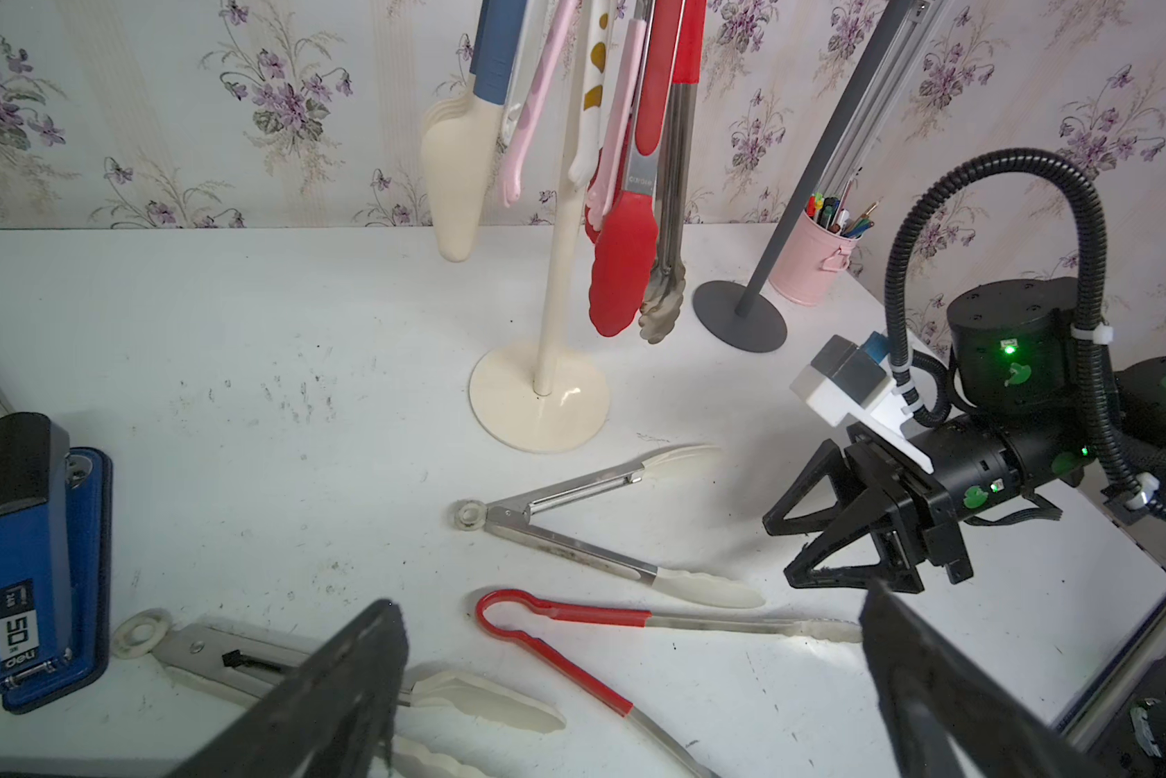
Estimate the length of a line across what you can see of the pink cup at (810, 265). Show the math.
Real span ~ 10.9 cm
Edges: (792, 301), (828, 231)
Apparent span = sqrt((828 - 792)**2 + (301 - 231)**2) = 79 px
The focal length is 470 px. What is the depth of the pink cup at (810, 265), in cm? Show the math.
Distance from the camera = focal length * real span / apparent span = 470 * 10.9 / 79 = 64.8 cm
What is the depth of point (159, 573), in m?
0.292
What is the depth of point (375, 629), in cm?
8.5
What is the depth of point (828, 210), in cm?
66.8
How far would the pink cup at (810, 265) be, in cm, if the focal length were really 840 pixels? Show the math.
Distance from the camera = focal length * real span / apparent span = 840 * 10.9 / 79 = 115.9 cm
